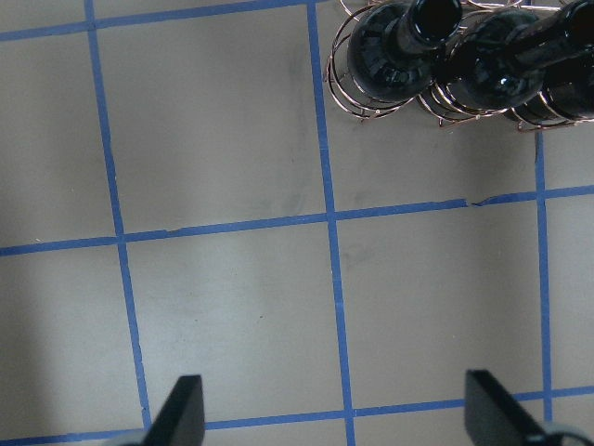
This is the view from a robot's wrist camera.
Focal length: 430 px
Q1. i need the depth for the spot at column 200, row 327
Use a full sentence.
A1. The photo places the spot at column 200, row 327 at a depth of 50.5 cm.

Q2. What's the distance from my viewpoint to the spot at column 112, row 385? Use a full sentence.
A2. As far as I can tell, the spot at column 112, row 385 is 51.5 cm from the camera.

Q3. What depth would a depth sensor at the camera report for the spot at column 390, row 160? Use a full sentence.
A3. As far as I can tell, the spot at column 390, row 160 is 48.0 cm from the camera.

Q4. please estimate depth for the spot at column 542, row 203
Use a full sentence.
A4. Seen from the camera, the spot at column 542, row 203 lies at a depth of 48.3 cm.

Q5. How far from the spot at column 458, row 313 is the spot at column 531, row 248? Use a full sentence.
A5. The distance of the spot at column 531, row 248 from the spot at column 458, row 313 is about 11.1 cm.

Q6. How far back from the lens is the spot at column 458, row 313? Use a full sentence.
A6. The distance from the camera to the spot at column 458, row 313 is 49.9 cm.

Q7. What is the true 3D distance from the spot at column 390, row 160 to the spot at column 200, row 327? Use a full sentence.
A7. The distance of the spot at column 390, row 160 from the spot at column 200, row 327 is about 29.2 cm.

